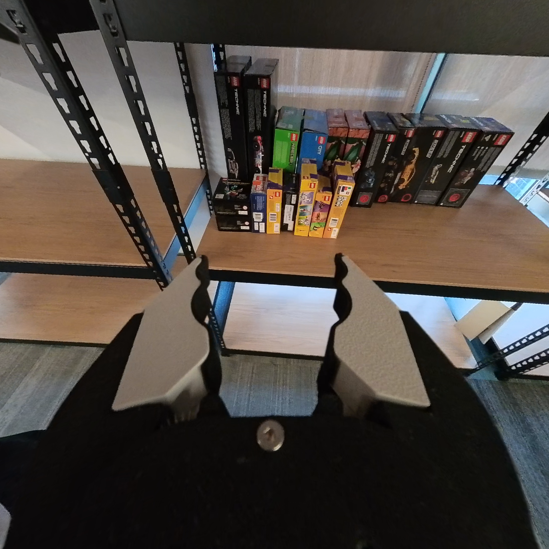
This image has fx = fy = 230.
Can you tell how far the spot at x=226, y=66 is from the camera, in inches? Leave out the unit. 24.9
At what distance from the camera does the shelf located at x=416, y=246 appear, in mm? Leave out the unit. 740
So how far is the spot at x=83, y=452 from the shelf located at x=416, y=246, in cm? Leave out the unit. 85.9
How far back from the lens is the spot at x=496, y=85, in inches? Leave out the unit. 33.2
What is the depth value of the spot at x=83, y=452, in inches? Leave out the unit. 2.0
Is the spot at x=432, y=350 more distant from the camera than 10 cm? No
